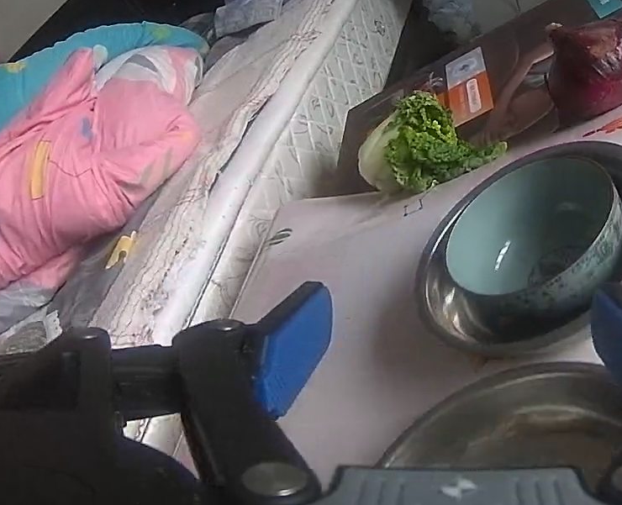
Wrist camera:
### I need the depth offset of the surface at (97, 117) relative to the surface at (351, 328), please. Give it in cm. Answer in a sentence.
With the surface at (351, 328) set to zero depth, the surface at (97, 117) sits at 52.6 cm.

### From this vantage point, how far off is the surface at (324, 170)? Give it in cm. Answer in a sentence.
The estimated depth of the surface at (324, 170) from the camera is 107.4 cm.

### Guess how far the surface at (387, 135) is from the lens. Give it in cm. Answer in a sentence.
Judging by eye, the surface at (387, 135) is 65.9 cm from the camera.

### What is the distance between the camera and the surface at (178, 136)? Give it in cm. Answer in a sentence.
The camera sees the surface at (178, 136) at a depth of 99.9 cm.

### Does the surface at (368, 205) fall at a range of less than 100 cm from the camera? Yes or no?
Yes

